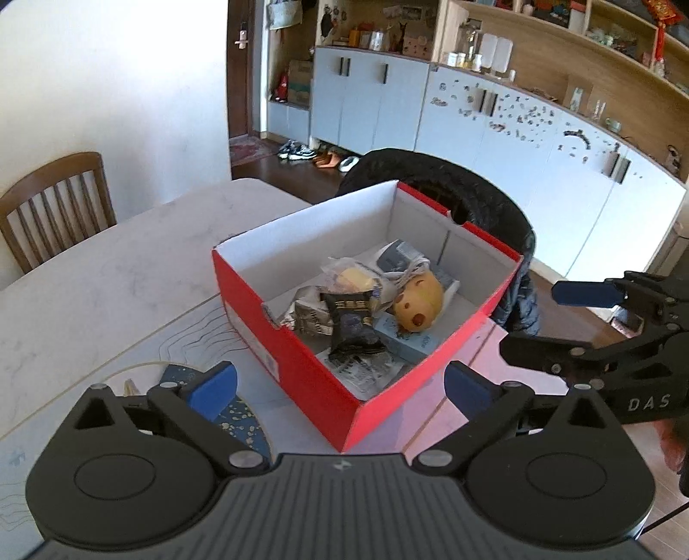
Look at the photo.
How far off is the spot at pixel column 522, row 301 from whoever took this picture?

0.653 meters

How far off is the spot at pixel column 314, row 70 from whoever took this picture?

2.130 meters

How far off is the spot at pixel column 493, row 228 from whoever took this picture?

0.643 meters

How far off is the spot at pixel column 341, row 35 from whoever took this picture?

2.002 meters

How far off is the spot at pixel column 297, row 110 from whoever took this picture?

2.493 meters

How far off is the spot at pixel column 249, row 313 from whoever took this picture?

0.289 meters

